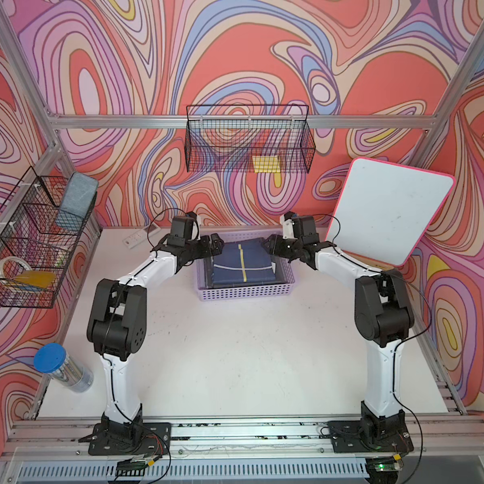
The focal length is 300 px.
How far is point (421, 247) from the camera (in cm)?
100.3
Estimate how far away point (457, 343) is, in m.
0.861
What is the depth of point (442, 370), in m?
0.909
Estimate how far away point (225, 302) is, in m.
1.007
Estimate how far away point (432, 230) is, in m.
0.954
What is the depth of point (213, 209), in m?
1.203
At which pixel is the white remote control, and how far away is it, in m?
(134, 240), 1.163 m
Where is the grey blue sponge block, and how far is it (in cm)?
(80, 191), 82.2 cm
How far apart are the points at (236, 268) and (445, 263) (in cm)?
63.9
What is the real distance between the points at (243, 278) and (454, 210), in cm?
64.9
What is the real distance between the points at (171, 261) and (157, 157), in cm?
49.5
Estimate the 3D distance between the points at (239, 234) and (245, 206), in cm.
15.0
